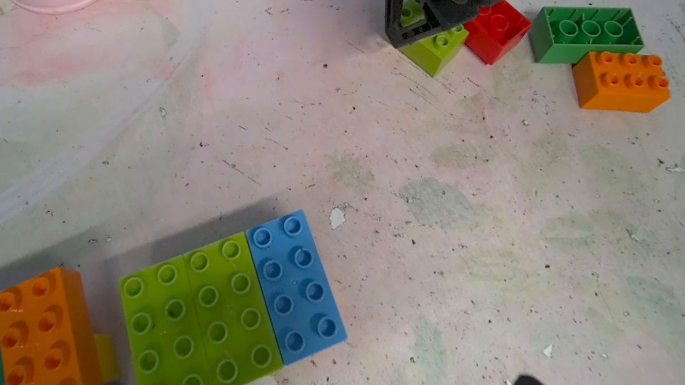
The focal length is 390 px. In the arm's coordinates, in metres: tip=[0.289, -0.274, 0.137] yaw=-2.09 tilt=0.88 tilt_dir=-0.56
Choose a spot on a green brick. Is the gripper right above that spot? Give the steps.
Green brick: pixel (586, 32)
Spot straight below the gripper: (307, 360)
Gap right in the picture ≈ 0.190 m
Gap up in the picture ≈ 0.192 m
Picture right, in the arm's axes = (cos(yaw), sin(yaw)) = (cos(-2.09), sin(-2.09)) = (-0.496, -0.868)
Picture up, in the arm's axes = (-sin(yaw), cos(yaw)) = (0.868, -0.496)
Move = gap right × picture right + gap up × picture up = 0.190 × (-0.496, -0.868) + 0.192 × (0.868, -0.496) = (0.072, -0.260) m
Target = tip + move = (0.289, -0.274) + (0.072, -0.260) = (0.361, -0.534) m
Distance to move = √(0.072² + (-0.260)²) = 0.270 m
Lined up (within 0.02 m)? 0.270 ≥ 0.02, so no
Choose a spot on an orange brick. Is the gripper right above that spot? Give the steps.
Orange brick: pixel (622, 79)
Spot straight below the gripper: (307, 360)
Gap right in the picture ≈ 0.208 m
Gap up in the picture ≈ 0.158 m
Picture right, in the arm's axes = (cos(yaw), sin(yaw)) = (cos(-2.09), sin(-2.09)) = (-0.496, -0.868)
Picture up, in the arm's axes = (-sin(yaw), cos(yaw)) = (0.868, -0.496)
Move = gap right × picture right + gap up × picture up = 0.208 × (-0.496, -0.868) + 0.158 × (0.868, -0.496) = (0.034, -0.259) m
Target = tip + move = (0.289, -0.274) + (0.034, -0.259) = (0.323, -0.533) m
Distance to move = √(0.034² + (-0.259)²) = 0.261 m
Lined up (within 0.02 m)? 0.261 ≥ 0.02, so no
